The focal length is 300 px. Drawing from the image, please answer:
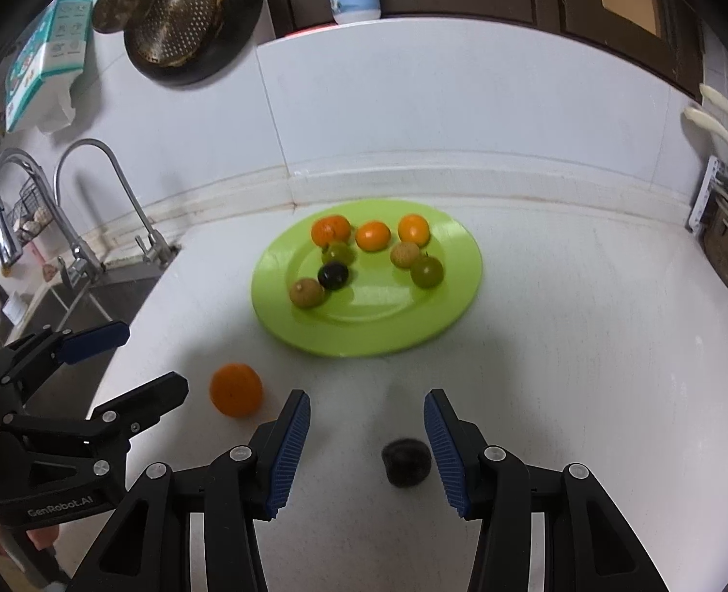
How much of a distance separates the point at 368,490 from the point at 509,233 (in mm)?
291

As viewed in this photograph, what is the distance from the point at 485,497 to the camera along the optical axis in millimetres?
60

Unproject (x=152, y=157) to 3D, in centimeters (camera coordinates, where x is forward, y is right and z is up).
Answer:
(36.1, -34.9, 23.6)

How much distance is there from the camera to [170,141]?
34.4 centimetres

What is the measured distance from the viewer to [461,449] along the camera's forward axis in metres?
0.076

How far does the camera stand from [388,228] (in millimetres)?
287

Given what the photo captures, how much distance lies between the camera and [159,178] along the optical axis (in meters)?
0.391

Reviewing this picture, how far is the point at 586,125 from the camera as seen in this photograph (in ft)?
0.867

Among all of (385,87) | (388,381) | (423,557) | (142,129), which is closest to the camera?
(423,557)

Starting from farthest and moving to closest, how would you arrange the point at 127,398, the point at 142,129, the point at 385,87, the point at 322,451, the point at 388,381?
the point at 142,129, the point at 385,87, the point at 388,381, the point at 322,451, the point at 127,398

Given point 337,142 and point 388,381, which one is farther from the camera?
point 337,142

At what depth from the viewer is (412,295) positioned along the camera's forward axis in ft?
0.812

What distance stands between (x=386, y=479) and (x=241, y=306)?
21.0cm

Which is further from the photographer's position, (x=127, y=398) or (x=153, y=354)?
(x=153, y=354)

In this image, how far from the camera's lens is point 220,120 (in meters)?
0.326

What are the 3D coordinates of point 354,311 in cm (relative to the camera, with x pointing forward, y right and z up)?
(24.6, -0.8, -1.3)

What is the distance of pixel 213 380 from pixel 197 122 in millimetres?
367

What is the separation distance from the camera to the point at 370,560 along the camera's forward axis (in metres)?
0.118

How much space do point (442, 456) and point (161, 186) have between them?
0.551m

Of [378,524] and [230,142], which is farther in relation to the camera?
[230,142]

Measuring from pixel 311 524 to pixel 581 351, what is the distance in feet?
0.763

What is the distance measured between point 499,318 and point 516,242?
11.5 cm

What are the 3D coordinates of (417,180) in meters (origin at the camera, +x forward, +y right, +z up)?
(0.364, 0.070, 0.151)
